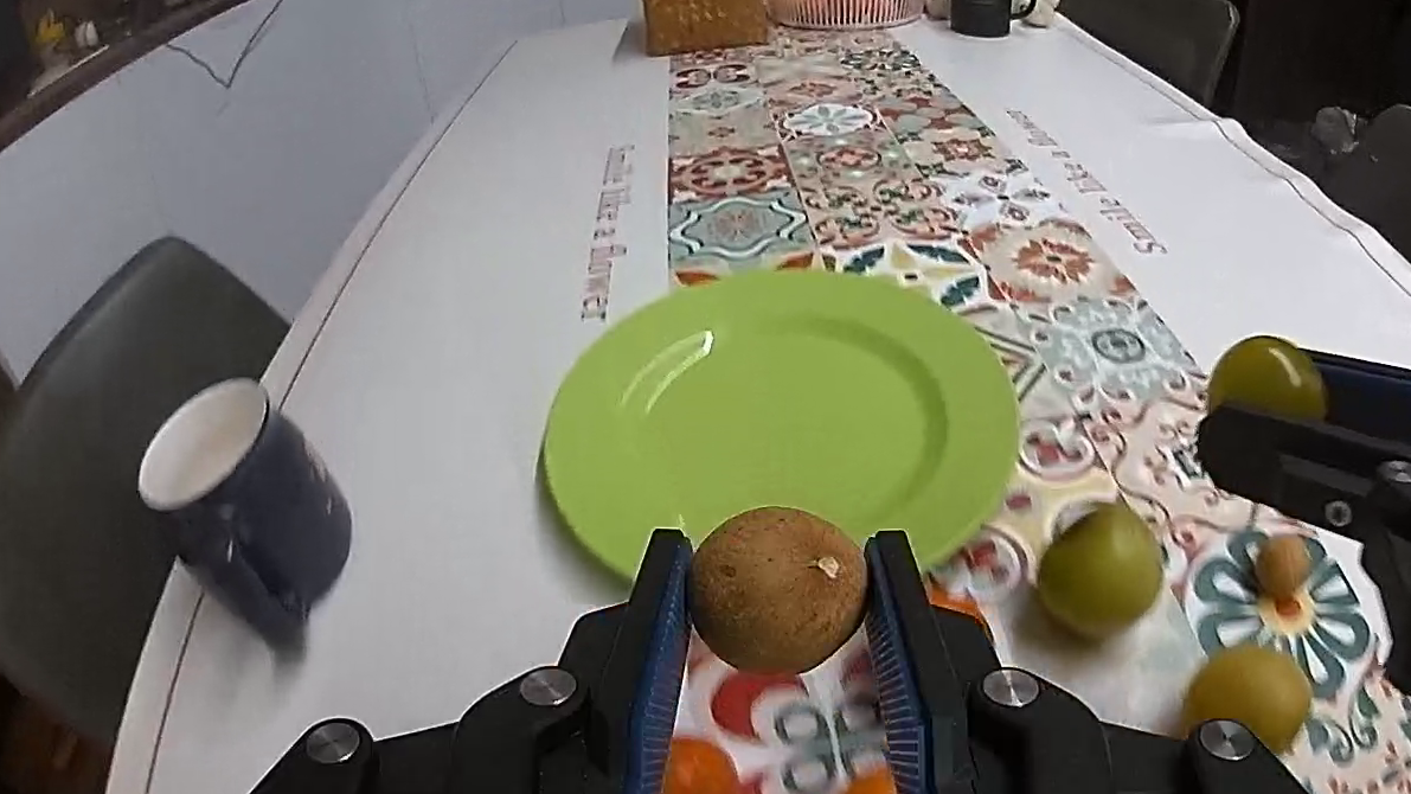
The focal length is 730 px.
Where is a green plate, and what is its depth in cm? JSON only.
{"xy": [774, 409], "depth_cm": 35.7}
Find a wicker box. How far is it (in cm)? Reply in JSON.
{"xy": [703, 2], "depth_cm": 84.6}
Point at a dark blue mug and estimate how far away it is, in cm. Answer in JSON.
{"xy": [247, 498], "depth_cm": 23.9}
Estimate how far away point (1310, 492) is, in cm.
10.4
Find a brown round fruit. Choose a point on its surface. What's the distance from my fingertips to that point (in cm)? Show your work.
Where the fingertips would meet: pixel (776, 557), depth ~ 13.1 cm
Brown round fruit: pixel (780, 587), depth ~ 9.3 cm
Ahead = object depth - fingertip depth = 9.3 - 13.1 = -3.8 cm
Right of the fingertips ~ 0.1 cm
Down from the fingertips ~ -0.6 cm
Total distance = sqrt(ahead**2 + right**2 + down**2) = sqrt((-3.8)**2 + 0.1**2 + (-0.6)**2) = 3.8 cm
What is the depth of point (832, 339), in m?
0.394
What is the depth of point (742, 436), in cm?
34.4
